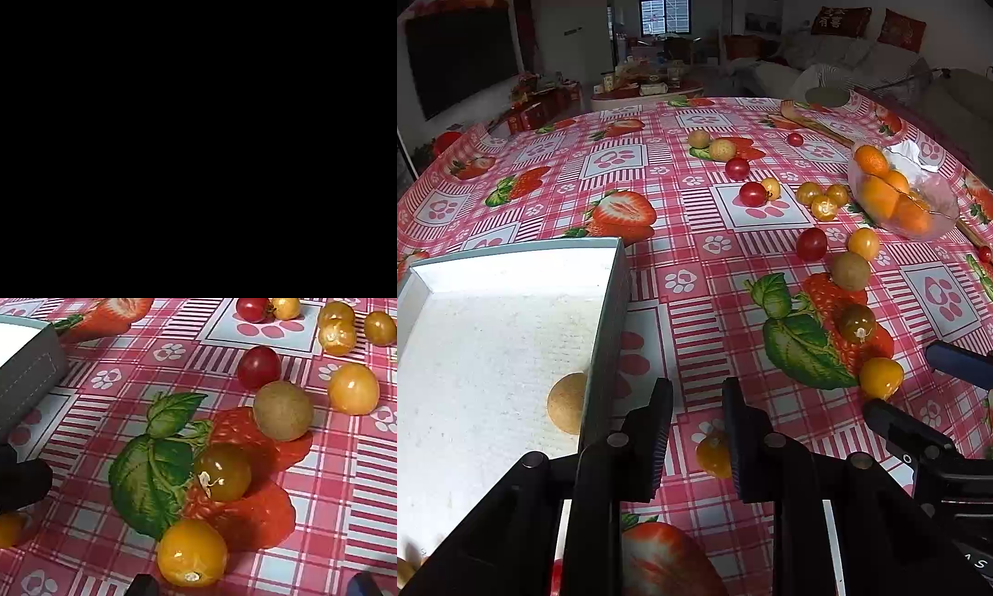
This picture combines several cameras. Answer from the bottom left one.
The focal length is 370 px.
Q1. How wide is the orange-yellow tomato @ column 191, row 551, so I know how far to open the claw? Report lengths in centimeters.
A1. 2.4 cm

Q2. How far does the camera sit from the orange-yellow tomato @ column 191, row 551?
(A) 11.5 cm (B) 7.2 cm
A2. A

